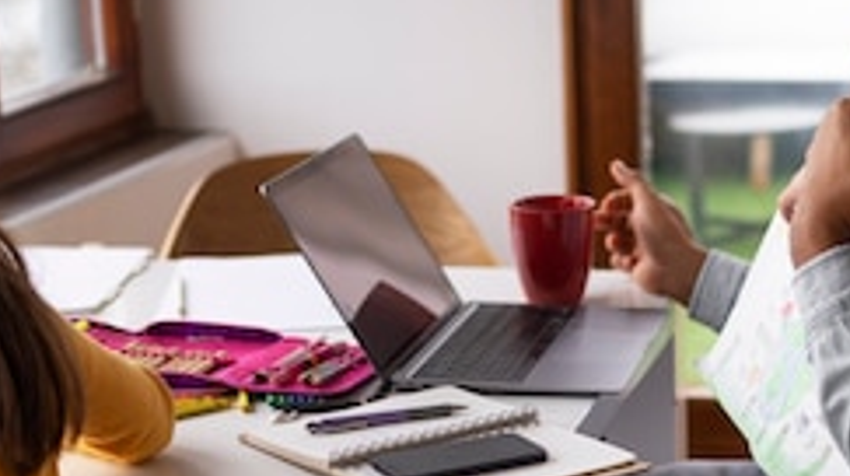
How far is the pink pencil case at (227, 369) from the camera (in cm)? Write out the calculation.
Edge pixels: (92, 338), (375, 369)
Actual span across the view ≈ 26.2 cm
Span in the image = sqrt((375 - 92)^2 + (369 - 338)^2) = 285 px
Focal length ≈ 2230 px
Depth = focal length * actual span / span in the image = 2230 * 26.2 / 285 = 205.0 cm
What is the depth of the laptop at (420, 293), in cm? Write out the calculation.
Edge pixels: (266, 187), (621, 391)
Actual span across the view ≈ 39.7 cm
Span in the image = sqrt((621 - 266)^2 + (391 - 187)^2) = 409 px
Depth = focal length * actual span / span in the image = 2230 * 39.7 / 409 = 216.5 cm
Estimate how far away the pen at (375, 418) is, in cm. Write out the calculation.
Edge pixels: (305, 424), (465, 408)
Actual span across the view ≈ 13.6 cm
Span in the image = sqrt((465 - 305)^2 + (424 - 408)^2) = 161 px
Depth = focal length * actual span / span in the image = 2230 * 13.6 / 161 = 188.4 cm
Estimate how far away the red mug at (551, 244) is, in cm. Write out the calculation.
Edge pixels: (554, 193), (554, 309)
Actual span across the view ≈ 11.8 cm
Span in the image = 309 - 193 = 116 px
Depth = focal length * actual span / span in the image = 2230 * 11.8 / 116 = 226.8 cm
